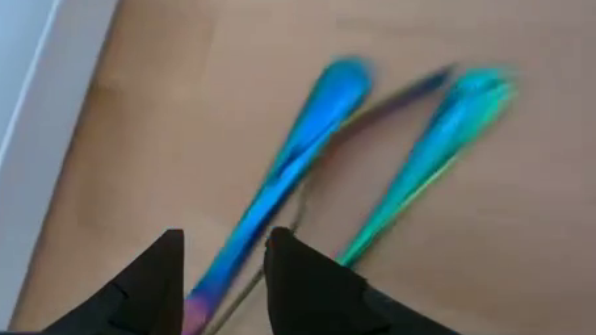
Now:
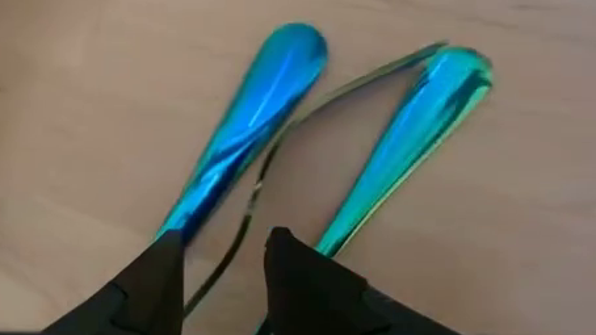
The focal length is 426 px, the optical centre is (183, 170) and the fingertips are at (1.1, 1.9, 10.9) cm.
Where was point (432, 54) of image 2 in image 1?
[451, 74]
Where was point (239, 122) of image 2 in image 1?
[303, 133]
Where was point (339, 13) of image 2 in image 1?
[382, 45]
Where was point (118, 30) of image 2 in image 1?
[216, 70]
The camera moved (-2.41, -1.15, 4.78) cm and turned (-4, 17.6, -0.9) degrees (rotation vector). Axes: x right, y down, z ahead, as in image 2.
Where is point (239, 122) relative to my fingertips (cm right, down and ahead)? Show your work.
In image 1: (303, 133)
Lens distortion: small
Corrected for the turn = (303, 133) rotated by (4, -17.6, 0.9) degrees = (170, 105)
Parallax in x = 170 - 239 = -69 px
Pixels from centre = 170 - 183 = -13 px
Depth = (focal length * move right - pixels from centre * move ahead) / parallax = (426 * (-2.41) - (-13) * 4.78) / (-69) = (-1026.66 - (-62.14)) / (-69) = -964.52 / (-69) = 14.0 cm
Right of the camera = (x - centre x) * depth / focal length = (239 - 183) * 14.0 / 426 = 1.8 cm
Down from the camera = (y - centre y) * depth / focal length = (122 - 170) * 14.0 / 426 = -1.6 cm
From the fingertips = (right, down, depth) - fingertips = (1.8, -1.6, 14.0) - (1.1, 1.9, 10.9) = (0.7, -3.5, 3.1) cm
Between the fingers? no
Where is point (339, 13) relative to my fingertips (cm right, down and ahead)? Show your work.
In image 1: (382, 45)
Lens distortion: small
Corrected for the turn = (382, 45) rotated by (4, -17.6, 0.9) degrees = (243, 26)
Parallax in x = 243 - 339 = -96 px
Pixels from centre = 243 - 183 = 60 px
Depth = (focal length * move right - pixels from centre * move ahead) / parallax = (426 * (-2.41) - 60 * 4.78) / (-96) = (-1026.66 - 286.8) / (-96) = -1313.46 / (-96) = 13.7 cm
Right of the camera = (x - centre x) * depth / focal length = (339 - 183) * 13.7 / 426 = 5.0 cm
Down from the camera = (y - centre y) * depth / focal length = (13 - 170) * 13.7 / 426 = -5.0 cm
From the fingertips = (right, down, depth) - fingertips = (5.0, -5.0, 13.7) - (1.1, 1.9, 10.9) = (3.9, -6.9, 2.8) cm
Between the fingers? no
